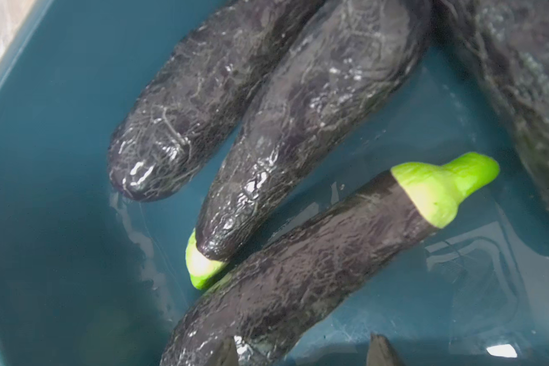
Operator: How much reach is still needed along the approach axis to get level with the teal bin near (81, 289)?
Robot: It's 4.0 centimetres.
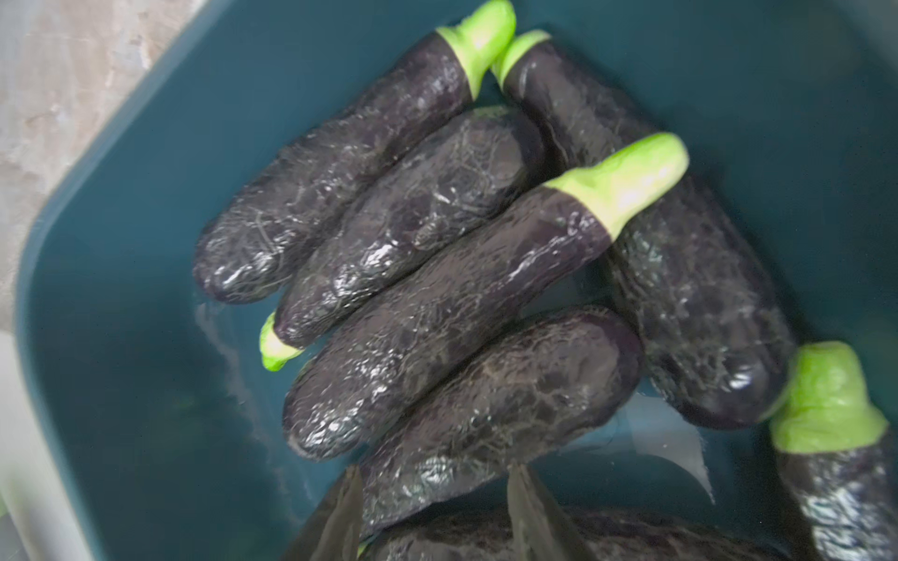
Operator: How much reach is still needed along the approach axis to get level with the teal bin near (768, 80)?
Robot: It's 3.2 centimetres.
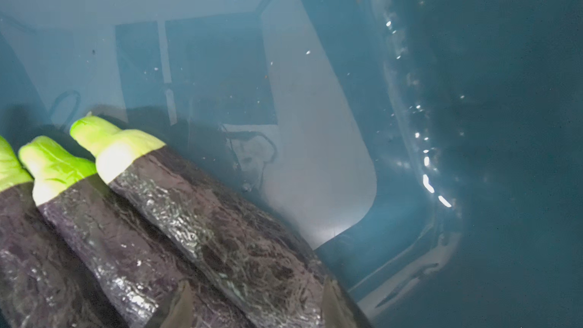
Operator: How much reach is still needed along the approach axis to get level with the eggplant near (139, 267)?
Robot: It's 0.7 centimetres.
